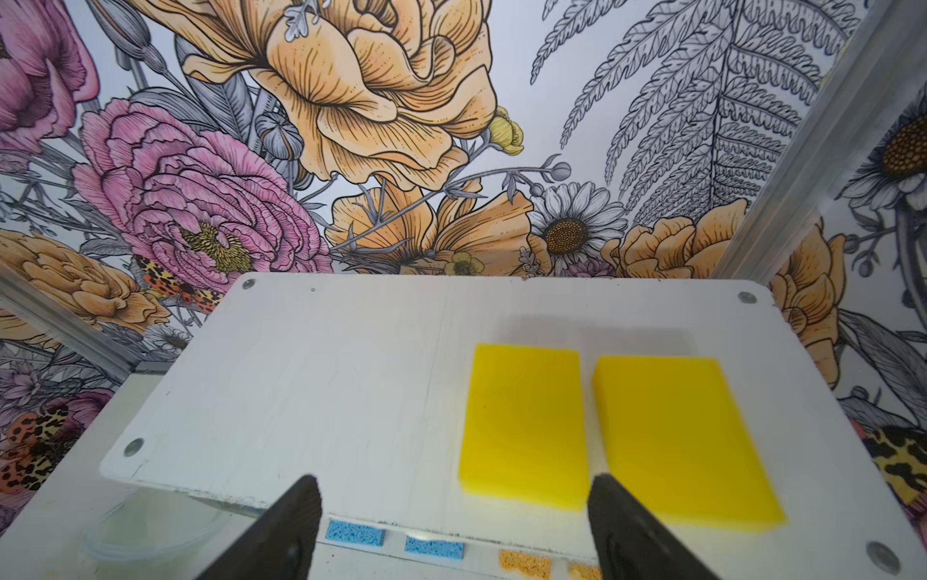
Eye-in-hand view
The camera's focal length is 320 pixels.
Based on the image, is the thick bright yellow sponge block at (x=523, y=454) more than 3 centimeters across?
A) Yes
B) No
A

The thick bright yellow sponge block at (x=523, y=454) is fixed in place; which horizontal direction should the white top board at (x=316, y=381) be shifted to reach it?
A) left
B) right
B

